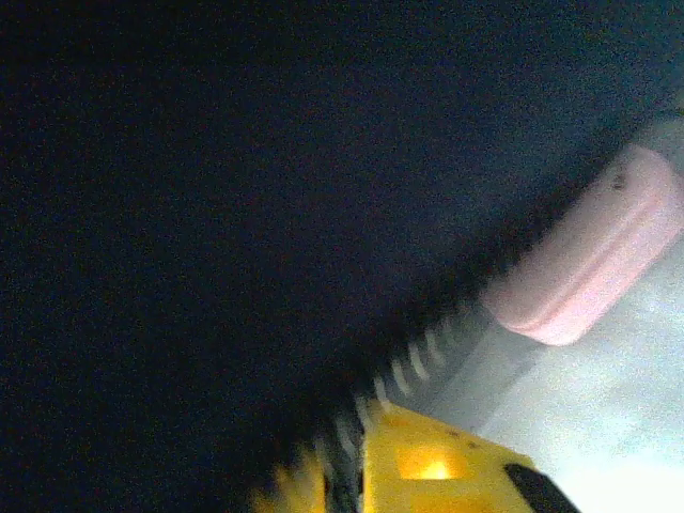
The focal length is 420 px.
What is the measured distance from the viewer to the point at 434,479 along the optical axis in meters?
0.06

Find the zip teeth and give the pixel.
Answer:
(417,363)

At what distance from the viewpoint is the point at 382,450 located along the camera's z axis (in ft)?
0.23

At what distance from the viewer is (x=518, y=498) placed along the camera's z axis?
0.06 metres

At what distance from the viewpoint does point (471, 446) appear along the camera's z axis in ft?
0.23

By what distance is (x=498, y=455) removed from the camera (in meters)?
0.07

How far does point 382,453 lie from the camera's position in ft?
0.23
